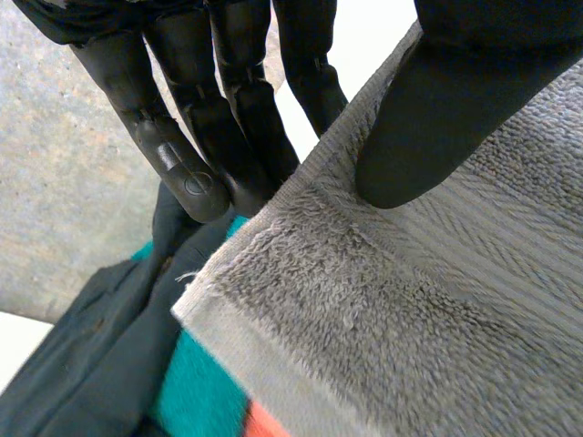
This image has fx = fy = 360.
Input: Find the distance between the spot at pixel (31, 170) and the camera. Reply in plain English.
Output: Somewhere near 47.7 centimeters.
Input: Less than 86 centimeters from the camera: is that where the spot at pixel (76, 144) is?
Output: Yes.
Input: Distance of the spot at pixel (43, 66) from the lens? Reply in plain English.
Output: Approximately 44.7 centimeters.
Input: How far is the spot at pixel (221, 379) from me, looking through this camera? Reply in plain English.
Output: About 22.7 centimeters from the camera.
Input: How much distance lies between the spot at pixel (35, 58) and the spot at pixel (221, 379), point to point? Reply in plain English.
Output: Estimated: 46.2 centimeters.
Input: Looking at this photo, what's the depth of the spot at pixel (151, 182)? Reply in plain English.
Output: Roughly 54.7 centimeters from the viewpoint.
